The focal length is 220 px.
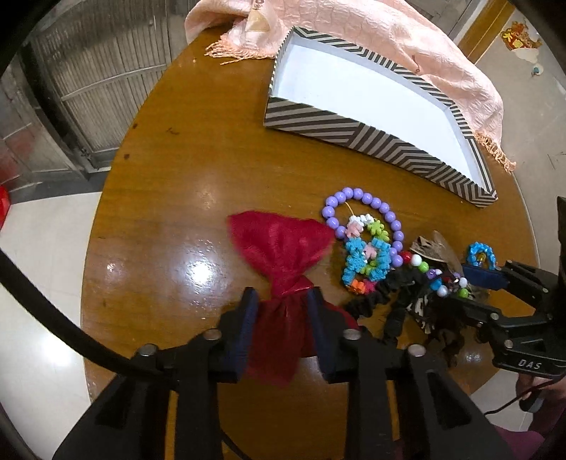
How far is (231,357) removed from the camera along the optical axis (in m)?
0.07

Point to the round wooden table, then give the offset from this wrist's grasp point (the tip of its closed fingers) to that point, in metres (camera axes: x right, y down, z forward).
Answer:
[197,149], offset (-0.072, -0.109, 0.032)

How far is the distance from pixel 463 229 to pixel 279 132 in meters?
0.24

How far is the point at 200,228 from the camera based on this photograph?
14.4 centimetres

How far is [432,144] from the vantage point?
9.22 inches

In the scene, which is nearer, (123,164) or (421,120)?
(123,164)

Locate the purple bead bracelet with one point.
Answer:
[384, 207]

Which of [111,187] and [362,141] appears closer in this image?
[111,187]

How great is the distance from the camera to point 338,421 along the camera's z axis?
0.384ft

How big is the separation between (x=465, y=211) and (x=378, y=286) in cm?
20.2

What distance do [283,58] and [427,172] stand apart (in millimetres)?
234

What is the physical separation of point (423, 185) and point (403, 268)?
0.12 m

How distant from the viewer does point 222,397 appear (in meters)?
0.11

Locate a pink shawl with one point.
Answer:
[389,32]

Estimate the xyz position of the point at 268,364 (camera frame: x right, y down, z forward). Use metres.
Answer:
(-0.008, 0.067, 0.102)

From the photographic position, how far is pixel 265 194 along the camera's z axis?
0.16 metres

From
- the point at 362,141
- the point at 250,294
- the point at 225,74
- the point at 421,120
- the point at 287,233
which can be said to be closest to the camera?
the point at 250,294

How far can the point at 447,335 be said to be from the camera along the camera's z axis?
0.414 feet

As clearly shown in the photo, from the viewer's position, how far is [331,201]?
16.1 centimetres

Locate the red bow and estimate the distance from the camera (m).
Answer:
(283, 244), 0.130 m

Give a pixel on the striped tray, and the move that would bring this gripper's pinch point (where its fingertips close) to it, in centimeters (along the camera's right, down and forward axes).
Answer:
(339,129), offset (4.8, -12.7, 3.5)

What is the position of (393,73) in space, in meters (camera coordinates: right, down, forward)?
(0.191, -0.284, 0.260)
